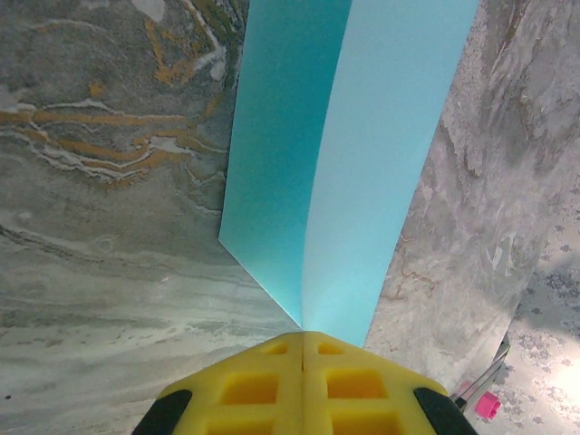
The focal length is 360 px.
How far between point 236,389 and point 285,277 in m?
0.036

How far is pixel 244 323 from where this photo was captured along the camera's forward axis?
0.412 ft

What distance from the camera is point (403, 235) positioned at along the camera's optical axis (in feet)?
0.609

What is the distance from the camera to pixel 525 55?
0.211 meters

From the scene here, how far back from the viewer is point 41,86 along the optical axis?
0.212 feet

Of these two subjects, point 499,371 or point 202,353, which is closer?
point 202,353

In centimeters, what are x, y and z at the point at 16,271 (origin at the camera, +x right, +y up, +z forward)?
(-5.7, -1.1, 7.2)

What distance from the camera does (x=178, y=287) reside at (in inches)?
3.99

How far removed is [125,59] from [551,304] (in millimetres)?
683

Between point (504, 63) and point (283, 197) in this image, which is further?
point (504, 63)

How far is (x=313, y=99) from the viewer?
88mm

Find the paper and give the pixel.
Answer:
(353, 163)

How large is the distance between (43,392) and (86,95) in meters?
0.071

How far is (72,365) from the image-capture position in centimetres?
8.8

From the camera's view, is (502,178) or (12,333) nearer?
(12,333)

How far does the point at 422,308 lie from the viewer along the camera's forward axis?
24.6cm

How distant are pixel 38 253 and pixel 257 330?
0.258 ft

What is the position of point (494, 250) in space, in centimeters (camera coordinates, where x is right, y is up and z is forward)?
(18.1, -2.9, 32.0)
